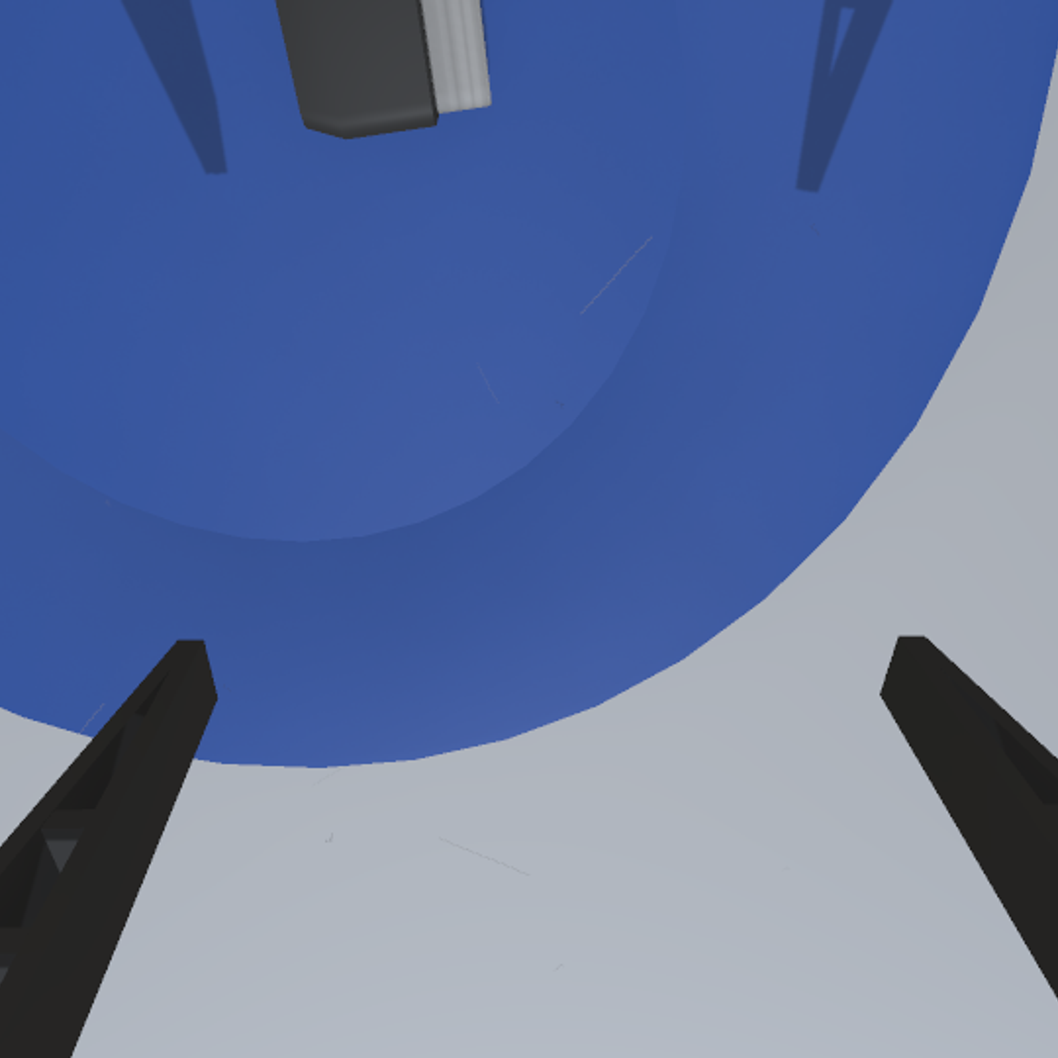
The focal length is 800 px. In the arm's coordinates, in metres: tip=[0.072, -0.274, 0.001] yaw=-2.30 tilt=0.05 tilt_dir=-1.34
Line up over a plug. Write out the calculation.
Plug: at (383, 63)
Going straight down, the gripper lands at: (519, 465)
Gap right in the image ≈ -0.024 m
Gap up in the image ≈ 0.073 m
Image right, in the arm's axes = (cos(yaw), sin(yaw)) = (cos(-2.30), sin(-2.30)) = (-0.666, -0.746)
Image up, in the arm's axes = (-sin(yaw), cos(yaw)) = (0.746, -0.666)
Move = gap right × image right + gap up × image up = -0.024 × (-0.666, -0.746) + 0.073 × (0.746, -0.666) = (0.070, -0.031) m
Goal = tip + move = (0.072, -0.274) + (0.070, -0.031) = (0.142, -0.305) m
Distance to move = √(0.070² + (-0.031)²) = 0.077 m
Already lined up (within 0.02 m)? 0.077 ≥ 0.02, so no
